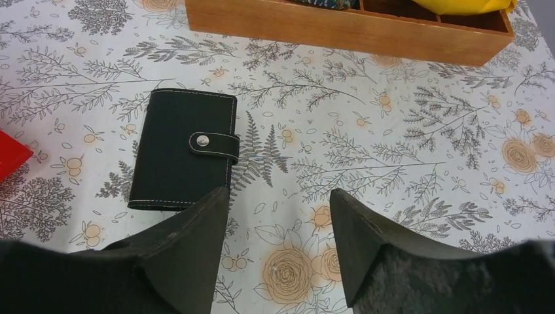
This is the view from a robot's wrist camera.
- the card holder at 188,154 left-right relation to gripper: left
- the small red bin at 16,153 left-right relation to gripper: left
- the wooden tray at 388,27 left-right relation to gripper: right
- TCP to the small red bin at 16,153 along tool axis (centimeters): 4.7
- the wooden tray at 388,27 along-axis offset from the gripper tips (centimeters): 21.0
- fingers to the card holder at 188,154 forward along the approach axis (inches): 2.6
